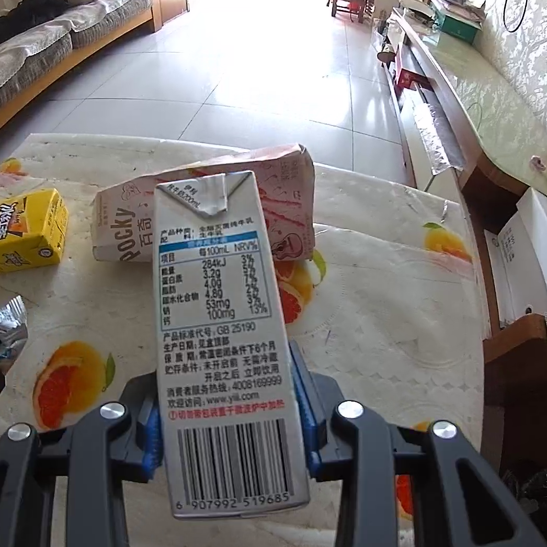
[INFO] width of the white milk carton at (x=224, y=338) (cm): 4
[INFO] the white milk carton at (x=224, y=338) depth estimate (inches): 3
